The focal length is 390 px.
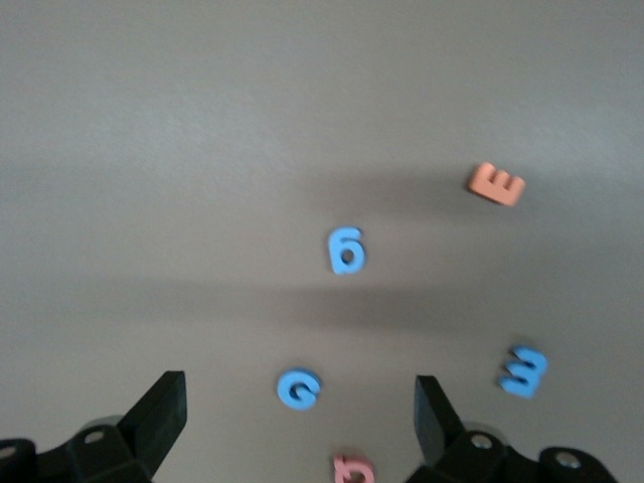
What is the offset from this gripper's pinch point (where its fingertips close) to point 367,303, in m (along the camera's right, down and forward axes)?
(0.042, -0.019, 0.130)

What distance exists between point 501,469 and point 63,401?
1.132ft

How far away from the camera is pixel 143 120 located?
26.9 cm

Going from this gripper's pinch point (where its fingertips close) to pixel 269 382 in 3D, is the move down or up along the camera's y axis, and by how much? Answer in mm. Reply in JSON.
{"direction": "down", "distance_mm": 47}

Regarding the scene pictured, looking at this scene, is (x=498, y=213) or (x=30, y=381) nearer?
(x=498, y=213)

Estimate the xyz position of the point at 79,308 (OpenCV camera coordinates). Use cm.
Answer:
(-18.9, 4.8, 29.8)

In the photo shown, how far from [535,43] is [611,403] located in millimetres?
279

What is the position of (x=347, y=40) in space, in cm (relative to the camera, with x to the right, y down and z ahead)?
(1.5, -13.6, 25.7)

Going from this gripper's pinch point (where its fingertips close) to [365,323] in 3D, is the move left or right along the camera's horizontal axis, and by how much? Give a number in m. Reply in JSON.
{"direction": "right", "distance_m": 0.041}

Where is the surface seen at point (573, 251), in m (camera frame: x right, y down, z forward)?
(0.182, 0.004, 0.284)

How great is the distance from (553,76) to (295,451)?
34.1 centimetres

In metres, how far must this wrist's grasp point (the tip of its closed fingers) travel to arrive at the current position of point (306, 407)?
0.155

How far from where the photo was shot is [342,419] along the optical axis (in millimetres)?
315

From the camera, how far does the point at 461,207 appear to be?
10.97 inches

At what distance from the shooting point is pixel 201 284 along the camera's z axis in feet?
0.960

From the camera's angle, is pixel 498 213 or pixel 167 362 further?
pixel 167 362

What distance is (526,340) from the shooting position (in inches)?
11.76

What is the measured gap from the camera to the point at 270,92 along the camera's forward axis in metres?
0.264

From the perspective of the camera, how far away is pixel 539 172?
0.273m

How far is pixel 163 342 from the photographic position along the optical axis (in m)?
0.303

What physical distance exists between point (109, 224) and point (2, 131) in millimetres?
95

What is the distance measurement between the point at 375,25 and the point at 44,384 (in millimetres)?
370

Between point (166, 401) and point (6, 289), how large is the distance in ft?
0.824

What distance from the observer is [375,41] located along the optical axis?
0.843 ft

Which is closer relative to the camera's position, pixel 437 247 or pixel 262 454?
pixel 437 247
